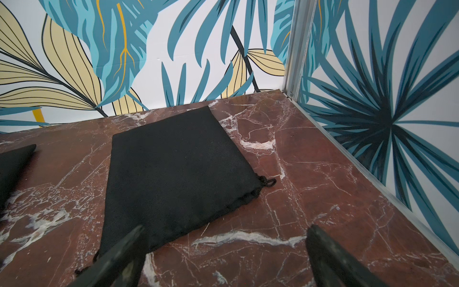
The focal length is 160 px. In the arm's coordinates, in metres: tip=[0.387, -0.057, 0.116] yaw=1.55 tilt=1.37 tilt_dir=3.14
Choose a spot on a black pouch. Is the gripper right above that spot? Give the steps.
Black pouch: at (174, 161)
Where the gripper would land: (233, 284)
Gap right in the image ≈ -0.094 m
Gap up in the image ≈ 0.147 m
Image right, in the arm's axes = (cos(yaw), sin(yaw)) = (cos(1.55), sin(1.55)) = (0.021, 1.000)
Image up, in the arm's axes = (-sin(yaw), cos(yaw)) = (-1.000, 0.021)
Move = gap right × image right + gap up × image up = -0.094 × (0.021, 1.000) + 0.147 × (-1.000, 0.021) = (-0.149, -0.091) m
New position = tip + move = (0.387, -0.057) + (-0.149, -0.091) = (0.238, -0.148) m
Length of the move = √((-0.149)² + (-0.091)²) = 0.175 m
Lined up (within 0.02 m)? 0.175 ≥ 0.02, so no
